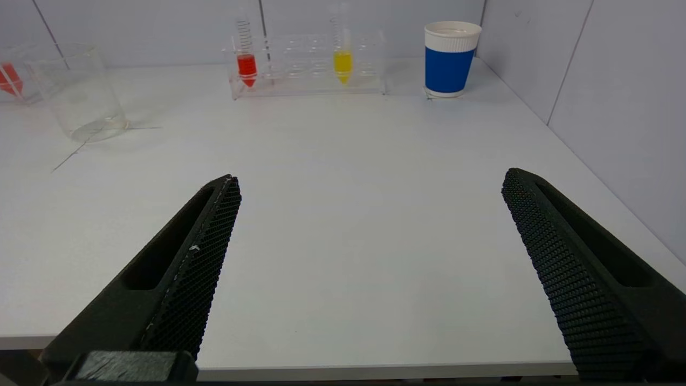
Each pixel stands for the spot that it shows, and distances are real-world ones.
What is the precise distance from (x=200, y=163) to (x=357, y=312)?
26.2 centimetres

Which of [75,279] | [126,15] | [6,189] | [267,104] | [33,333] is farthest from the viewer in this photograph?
[126,15]

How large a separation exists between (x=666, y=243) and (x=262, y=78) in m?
0.521

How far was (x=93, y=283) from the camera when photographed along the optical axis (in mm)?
270

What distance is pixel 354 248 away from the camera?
29.0 centimetres

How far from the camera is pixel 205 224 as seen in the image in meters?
0.098

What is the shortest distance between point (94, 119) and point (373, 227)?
1.265 feet

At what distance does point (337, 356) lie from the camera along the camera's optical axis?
21.7 centimetres

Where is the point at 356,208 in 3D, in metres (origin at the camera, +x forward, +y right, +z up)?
(0.331, 0.012, -0.015)

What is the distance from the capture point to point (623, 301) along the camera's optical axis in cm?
6.8

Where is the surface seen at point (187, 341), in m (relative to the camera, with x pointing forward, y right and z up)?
(0.082, -0.037, -0.035)

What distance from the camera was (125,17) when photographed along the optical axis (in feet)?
2.086

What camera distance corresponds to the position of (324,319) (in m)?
0.239

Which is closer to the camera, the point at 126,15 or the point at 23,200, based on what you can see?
the point at 23,200

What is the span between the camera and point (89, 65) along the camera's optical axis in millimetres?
412

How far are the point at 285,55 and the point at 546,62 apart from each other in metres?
0.447

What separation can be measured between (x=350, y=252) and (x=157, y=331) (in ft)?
0.728

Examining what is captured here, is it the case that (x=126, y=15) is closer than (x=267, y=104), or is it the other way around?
(x=267, y=104)

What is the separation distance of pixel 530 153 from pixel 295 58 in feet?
1.516

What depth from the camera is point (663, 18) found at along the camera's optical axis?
0.280 meters

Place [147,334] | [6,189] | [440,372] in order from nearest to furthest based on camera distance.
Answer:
[147,334]
[440,372]
[6,189]

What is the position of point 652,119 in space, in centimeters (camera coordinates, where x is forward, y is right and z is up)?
(28.9, 25.8, 6.1)

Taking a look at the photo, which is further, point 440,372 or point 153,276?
point 440,372
